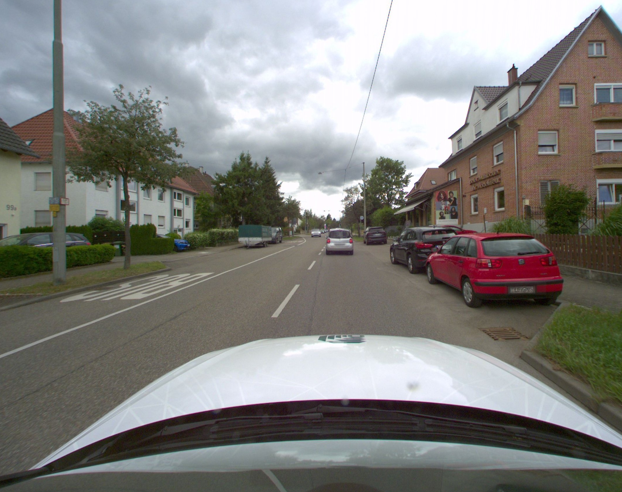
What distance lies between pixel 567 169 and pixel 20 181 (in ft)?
100

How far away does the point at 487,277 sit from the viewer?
4.90m

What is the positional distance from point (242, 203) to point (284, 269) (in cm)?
3603

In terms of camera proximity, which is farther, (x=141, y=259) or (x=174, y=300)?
(x=141, y=259)

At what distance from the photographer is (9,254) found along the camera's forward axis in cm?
1064

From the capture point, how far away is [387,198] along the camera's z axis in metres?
48.2

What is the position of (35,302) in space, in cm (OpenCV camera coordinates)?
(-644, 128, 742)

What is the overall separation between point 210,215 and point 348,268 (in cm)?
3868

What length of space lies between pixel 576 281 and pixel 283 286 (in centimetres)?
729

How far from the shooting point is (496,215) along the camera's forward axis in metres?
18.9

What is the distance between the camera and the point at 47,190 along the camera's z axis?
22.7m

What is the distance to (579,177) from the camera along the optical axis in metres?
15.6

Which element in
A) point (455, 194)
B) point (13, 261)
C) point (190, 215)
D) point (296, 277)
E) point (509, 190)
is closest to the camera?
point (296, 277)

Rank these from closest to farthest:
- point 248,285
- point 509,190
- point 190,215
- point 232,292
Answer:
point 232,292, point 248,285, point 509,190, point 190,215

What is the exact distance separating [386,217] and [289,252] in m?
20.5

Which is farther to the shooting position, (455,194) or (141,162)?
(455,194)

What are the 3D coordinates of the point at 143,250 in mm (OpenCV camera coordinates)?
(-10775, 200, 19525)

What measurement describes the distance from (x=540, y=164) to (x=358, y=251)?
12.4 metres

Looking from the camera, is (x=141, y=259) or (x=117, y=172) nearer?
(x=117, y=172)

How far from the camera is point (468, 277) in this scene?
519cm

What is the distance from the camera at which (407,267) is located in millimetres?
10760

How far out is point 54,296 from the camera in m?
7.94

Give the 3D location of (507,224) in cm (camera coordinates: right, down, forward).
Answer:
(805, -84, 1079)
